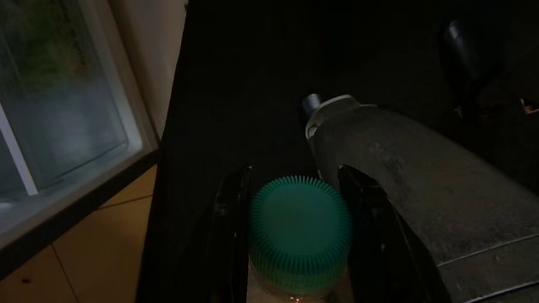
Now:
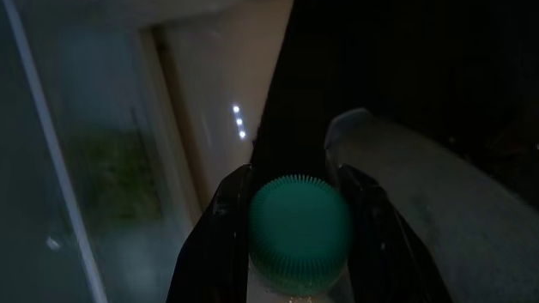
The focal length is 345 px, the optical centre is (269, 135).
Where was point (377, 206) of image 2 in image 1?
on the gripper
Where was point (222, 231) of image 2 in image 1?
on the gripper
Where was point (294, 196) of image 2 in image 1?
on the gripper
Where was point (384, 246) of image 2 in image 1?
on the gripper
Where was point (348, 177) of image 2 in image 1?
on the gripper
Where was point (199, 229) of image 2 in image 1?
on the gripper
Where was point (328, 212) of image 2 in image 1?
on the gripper
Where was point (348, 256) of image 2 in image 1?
on the gripper
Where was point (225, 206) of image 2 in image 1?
on the gripper
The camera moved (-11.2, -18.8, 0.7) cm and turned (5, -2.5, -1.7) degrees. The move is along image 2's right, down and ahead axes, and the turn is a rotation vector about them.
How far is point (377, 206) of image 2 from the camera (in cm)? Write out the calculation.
Same point in image 1: it moves with the camera, so can't triangulate
Estimated depth ≈ 8.2 cm
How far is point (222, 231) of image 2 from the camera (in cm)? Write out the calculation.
Same point in image 1: it moves with the camera, so can't triangulate
Estimated depth ≈ 7.6 cm
